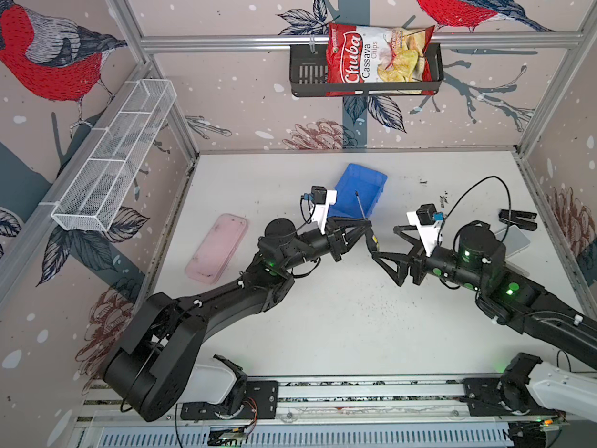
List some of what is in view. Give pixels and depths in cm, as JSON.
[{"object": "black stapler", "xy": [521, 219], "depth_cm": 102.1}]
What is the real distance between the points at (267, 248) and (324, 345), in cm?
35.9
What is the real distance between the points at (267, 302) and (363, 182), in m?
0.59
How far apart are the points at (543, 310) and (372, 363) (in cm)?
43.2
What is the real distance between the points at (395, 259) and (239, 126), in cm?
80.0
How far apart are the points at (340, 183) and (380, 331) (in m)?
0.44
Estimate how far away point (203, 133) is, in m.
1.22
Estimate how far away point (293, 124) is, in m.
1.20
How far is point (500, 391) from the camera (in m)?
0.73
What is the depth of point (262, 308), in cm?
61.5
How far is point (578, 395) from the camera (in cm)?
55.7
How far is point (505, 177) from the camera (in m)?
1.17
